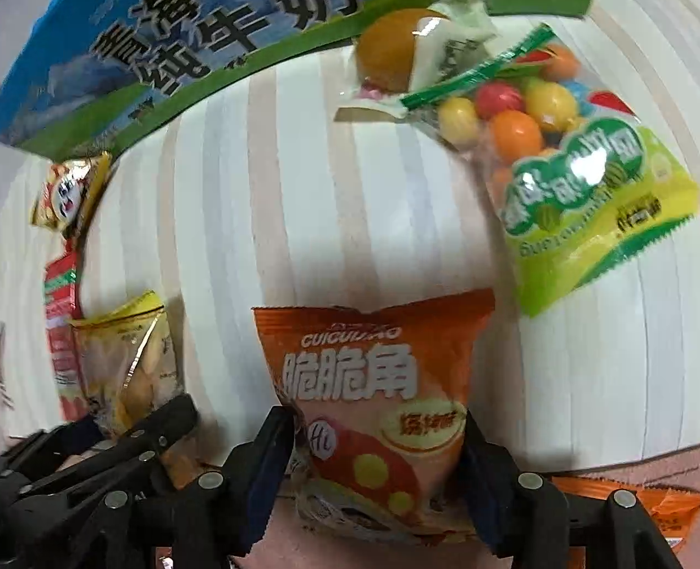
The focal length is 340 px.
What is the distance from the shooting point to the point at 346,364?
9.5 centimetres

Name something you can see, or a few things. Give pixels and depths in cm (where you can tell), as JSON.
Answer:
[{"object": "candy bag", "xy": [580, 174]}, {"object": "orange crisp bag", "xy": [377, 388], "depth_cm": 8.9}]

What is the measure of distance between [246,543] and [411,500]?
0.157ft

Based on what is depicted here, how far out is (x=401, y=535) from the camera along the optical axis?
8.6 cm

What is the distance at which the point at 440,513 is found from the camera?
8.3cm

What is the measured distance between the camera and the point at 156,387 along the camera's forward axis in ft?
0.445

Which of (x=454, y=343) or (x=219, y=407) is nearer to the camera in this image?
(x=454, y=343)

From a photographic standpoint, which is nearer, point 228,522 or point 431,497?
point 228,522

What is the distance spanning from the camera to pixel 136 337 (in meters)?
0.137

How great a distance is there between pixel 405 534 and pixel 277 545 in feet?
0.235

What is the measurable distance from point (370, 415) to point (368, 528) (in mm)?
42

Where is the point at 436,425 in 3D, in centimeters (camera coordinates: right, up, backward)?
(2.3, -3.7, -8.2)

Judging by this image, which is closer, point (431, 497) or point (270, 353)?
point (431, 497)

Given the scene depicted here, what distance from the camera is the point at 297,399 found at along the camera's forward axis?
99mm

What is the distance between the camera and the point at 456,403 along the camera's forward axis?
83 mm

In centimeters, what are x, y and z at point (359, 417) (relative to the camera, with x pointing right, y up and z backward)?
(0.3, -3.6, -8.9)

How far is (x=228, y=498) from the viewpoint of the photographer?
0.225 ft

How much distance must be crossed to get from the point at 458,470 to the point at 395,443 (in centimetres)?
2.4
